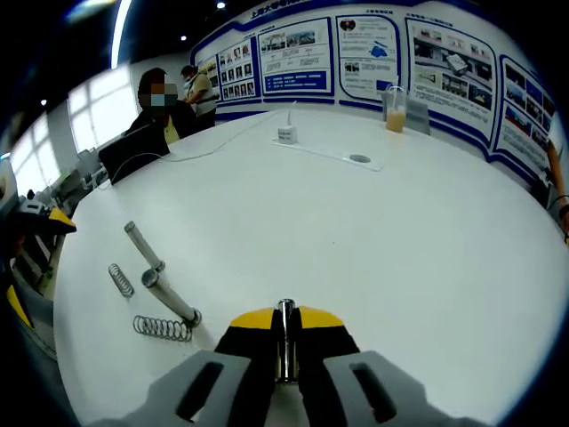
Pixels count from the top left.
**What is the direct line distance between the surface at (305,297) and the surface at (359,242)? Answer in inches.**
About 3.0 inches.

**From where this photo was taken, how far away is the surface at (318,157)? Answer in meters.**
About 0.337 meters.

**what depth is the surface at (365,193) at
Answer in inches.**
About 9.1 inches.

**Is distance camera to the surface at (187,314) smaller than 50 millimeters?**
No.

